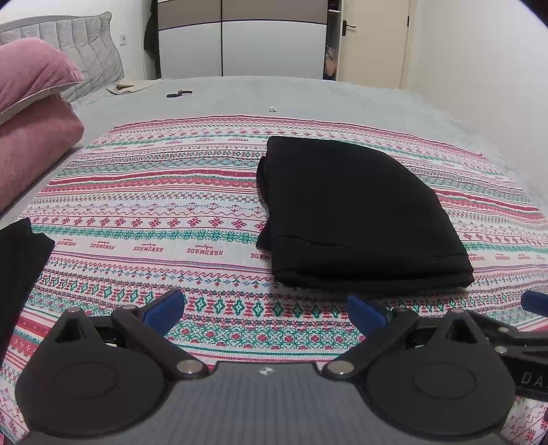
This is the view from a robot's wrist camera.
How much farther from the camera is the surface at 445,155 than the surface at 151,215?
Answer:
about 8.3 in
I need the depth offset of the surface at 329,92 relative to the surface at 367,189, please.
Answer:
about 23.5 in
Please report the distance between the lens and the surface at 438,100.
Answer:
about 61.7 in
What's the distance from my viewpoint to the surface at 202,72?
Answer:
about 70.7 in
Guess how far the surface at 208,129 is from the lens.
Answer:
about 20.9 in
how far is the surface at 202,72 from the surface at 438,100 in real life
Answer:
about 79.4 in
